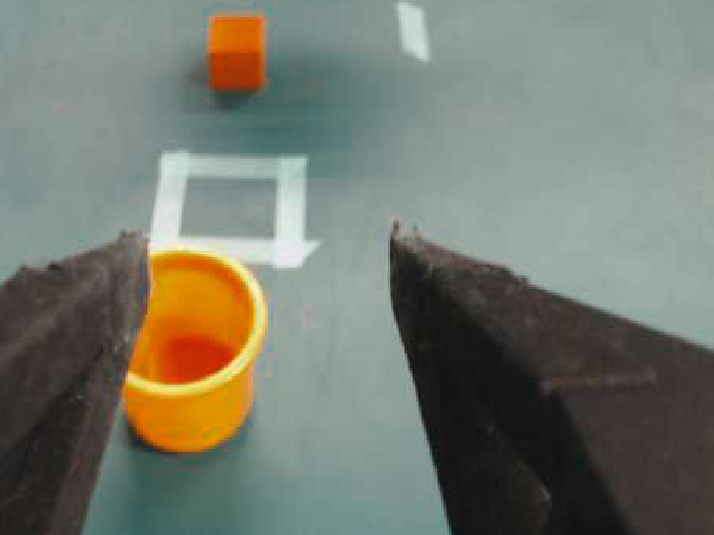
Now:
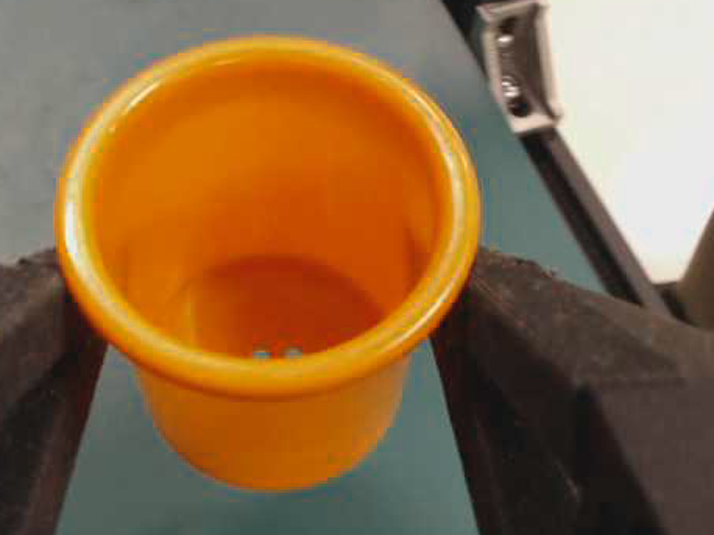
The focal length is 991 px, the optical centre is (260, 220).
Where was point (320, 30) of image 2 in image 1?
out of view
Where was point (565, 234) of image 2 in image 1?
out of view
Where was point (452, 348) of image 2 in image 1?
on the gripper
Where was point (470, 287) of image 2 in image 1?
on the gripper
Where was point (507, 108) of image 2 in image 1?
out of view
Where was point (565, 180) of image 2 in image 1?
out of view
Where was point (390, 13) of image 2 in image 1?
out of view
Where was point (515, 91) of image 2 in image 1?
out of view
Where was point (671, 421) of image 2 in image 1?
on the gripper
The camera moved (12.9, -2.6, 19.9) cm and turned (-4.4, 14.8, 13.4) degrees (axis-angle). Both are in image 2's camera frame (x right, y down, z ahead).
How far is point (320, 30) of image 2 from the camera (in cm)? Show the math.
Match in image 1: out of view, so can't triangulate
Estimated depth ≈ 28.0 cm
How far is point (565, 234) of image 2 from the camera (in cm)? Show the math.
Match in image 1: out of view, so can't triangulate
Estimated depth ≈ 24.7 cm
